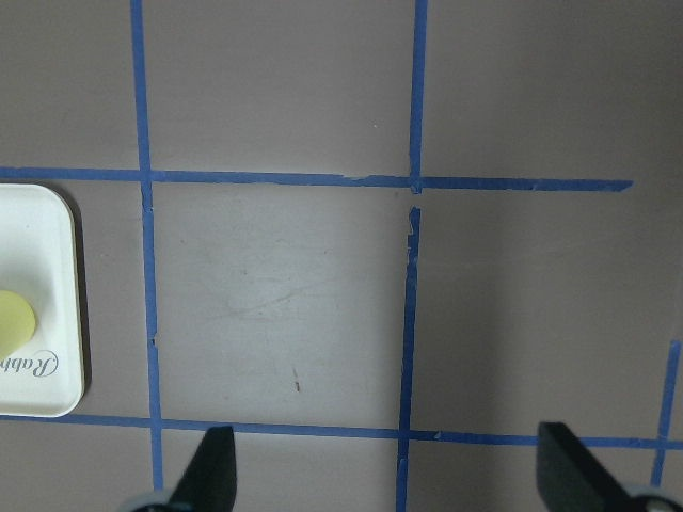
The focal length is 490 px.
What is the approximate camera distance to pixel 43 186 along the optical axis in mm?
447

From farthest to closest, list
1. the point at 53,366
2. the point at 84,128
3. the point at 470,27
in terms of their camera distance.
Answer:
the point at 53,366
the point at 84,128
the point at 470,27

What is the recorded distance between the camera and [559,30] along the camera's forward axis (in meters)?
0.41

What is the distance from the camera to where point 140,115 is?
0.43 metres

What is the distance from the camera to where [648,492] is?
470 mm

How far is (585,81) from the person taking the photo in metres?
0.41

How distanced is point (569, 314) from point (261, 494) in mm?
342

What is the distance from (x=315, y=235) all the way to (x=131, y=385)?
232mm

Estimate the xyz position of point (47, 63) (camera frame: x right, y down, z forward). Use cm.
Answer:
(-25.8, -16.9, 42.8)

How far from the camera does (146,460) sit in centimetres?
49.0

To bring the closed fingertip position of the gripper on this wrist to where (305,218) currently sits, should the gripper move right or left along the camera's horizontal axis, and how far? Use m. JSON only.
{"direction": "left", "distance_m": 0.047}

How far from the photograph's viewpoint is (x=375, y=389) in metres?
0.47

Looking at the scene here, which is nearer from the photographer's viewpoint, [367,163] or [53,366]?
[367,163]

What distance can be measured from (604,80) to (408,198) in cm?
18.8

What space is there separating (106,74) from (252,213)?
173mm

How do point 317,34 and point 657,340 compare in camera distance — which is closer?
point 317,34

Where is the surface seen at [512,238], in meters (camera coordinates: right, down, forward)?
(0.148, -0.017, 0.436)

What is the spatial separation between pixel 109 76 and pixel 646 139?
0.46 metres

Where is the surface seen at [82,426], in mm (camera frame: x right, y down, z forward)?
(-258, 166, 487)

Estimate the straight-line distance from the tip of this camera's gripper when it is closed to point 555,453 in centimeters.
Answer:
5.2

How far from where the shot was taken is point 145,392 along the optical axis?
477 millimetres

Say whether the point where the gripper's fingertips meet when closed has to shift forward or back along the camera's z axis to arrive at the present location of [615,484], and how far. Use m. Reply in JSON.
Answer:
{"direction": "back", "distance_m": 0.049}

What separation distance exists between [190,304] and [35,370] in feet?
0.55

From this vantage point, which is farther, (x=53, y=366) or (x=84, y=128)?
(x=53, y=366)

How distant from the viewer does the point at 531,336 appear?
0.45 metres

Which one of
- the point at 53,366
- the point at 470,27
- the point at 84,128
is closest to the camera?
the point at 470,27

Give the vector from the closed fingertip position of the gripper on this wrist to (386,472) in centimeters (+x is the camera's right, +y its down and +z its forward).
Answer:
(2.9, 15.0, 32.0)
